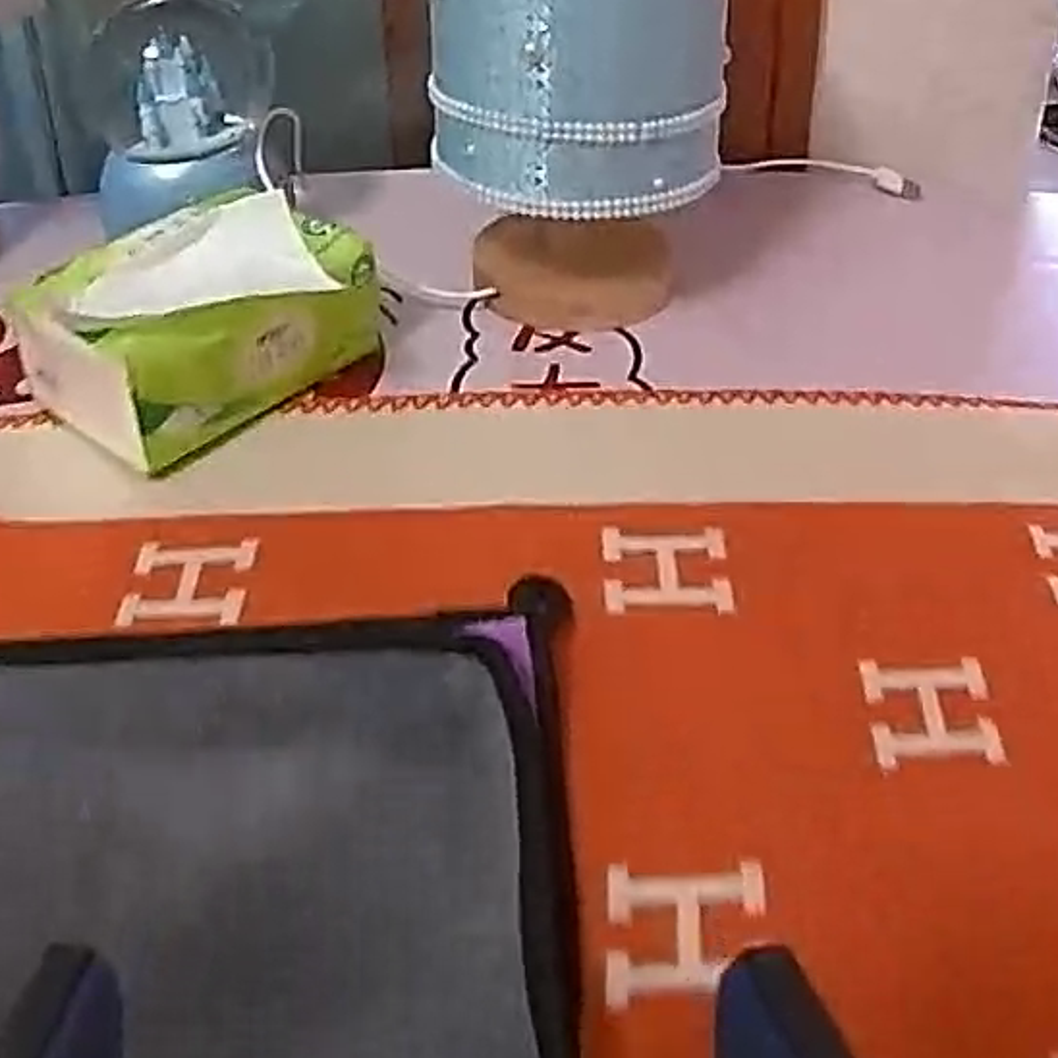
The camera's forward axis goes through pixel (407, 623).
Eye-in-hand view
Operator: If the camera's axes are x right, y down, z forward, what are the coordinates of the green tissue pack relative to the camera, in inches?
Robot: -3.0, -5.4, 17.6
